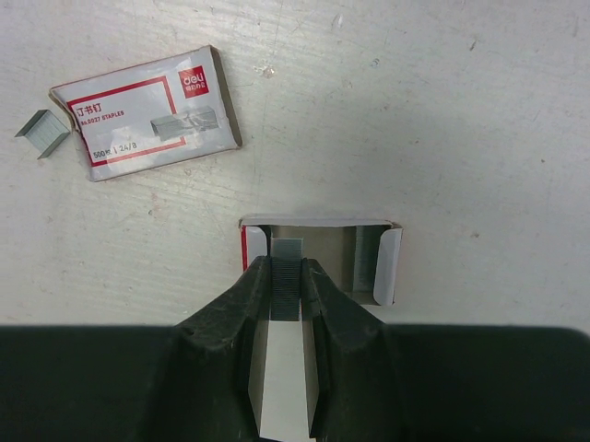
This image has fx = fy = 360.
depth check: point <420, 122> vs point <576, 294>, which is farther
point <576, 294>
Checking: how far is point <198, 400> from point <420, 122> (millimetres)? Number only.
139
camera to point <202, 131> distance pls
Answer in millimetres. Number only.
142
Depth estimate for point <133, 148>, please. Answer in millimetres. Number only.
145
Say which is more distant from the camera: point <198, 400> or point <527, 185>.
point <527, 185>
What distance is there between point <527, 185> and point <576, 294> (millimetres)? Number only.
63
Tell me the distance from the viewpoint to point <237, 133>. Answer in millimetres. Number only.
149
